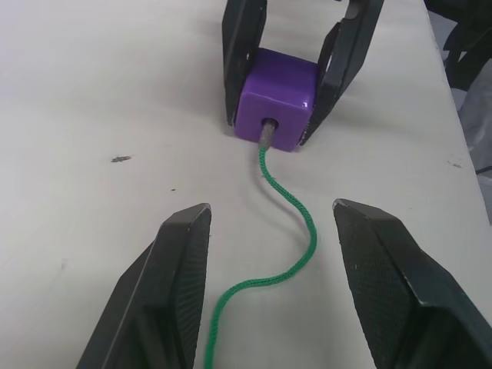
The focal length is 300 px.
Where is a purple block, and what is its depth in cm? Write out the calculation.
Position in the image: (279, 90)
Endpoints: (242, 90), (311, 110)
Size in the image = √((311 − 242)² + (110 − 90)²) = 72 px
True size ≈ 3.1 cm
Depth = focal length × true size ÷ size in the image = 300 × 3.1 ÷ 72 = 12.9 cm
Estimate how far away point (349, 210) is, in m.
0.090
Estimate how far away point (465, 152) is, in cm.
15.8
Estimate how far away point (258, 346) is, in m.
0.096
